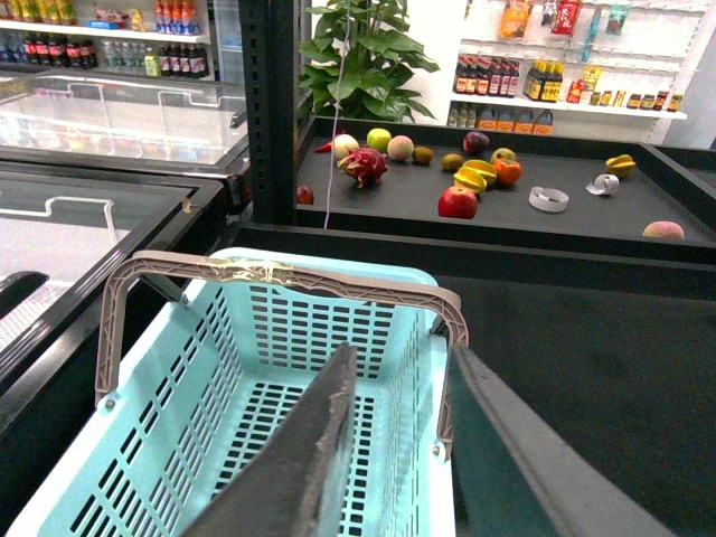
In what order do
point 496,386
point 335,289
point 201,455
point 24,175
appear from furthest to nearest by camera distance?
point 24,175
point 201,455
point 335,289
point 496,386

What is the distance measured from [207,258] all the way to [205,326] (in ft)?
0.621

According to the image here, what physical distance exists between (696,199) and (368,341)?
1219 millimetres

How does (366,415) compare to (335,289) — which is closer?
(335,289)

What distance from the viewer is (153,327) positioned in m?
0.432

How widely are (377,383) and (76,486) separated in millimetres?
408

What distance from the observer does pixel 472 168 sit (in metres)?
1.335

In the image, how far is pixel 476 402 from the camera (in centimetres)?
8.0

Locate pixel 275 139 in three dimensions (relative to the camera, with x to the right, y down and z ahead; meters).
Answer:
(-0.155, -0.256, 0.846)

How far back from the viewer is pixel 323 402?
0.080 metres

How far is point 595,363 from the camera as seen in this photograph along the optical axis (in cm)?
74.7

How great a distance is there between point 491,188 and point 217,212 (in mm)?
858

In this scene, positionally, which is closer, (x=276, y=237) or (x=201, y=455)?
(x=201, y=455)

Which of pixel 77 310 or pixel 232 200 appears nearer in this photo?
pixel 77 310

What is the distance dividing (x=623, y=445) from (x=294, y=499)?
70.0cm

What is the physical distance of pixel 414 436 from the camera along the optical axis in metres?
0.421

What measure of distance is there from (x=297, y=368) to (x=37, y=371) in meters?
0.319

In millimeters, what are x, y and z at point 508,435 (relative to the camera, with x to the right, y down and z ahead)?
(24, 26, 71)

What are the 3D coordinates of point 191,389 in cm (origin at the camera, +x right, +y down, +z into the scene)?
(-17.9, 12.5, 48.2)

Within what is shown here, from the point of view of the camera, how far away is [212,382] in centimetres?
53.4

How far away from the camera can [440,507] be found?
0.322 m

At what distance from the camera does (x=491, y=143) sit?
1598mm

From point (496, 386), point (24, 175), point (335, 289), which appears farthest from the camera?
point (24, 175)
